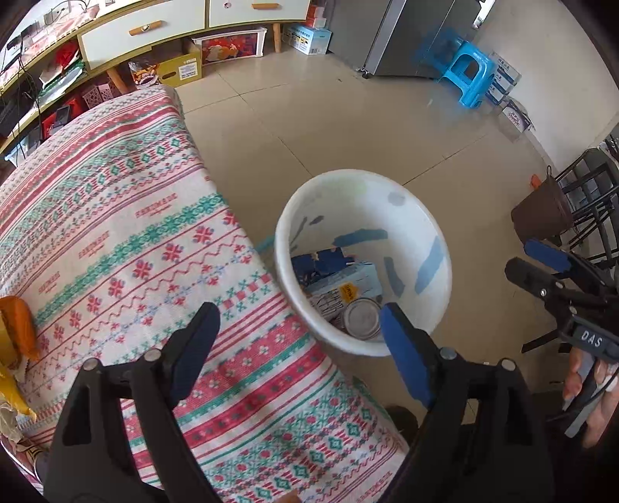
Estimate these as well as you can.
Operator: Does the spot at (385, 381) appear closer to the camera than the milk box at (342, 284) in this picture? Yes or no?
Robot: no
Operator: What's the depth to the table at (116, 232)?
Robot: Somewhere near 0.158m.
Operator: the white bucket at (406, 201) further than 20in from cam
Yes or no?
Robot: no
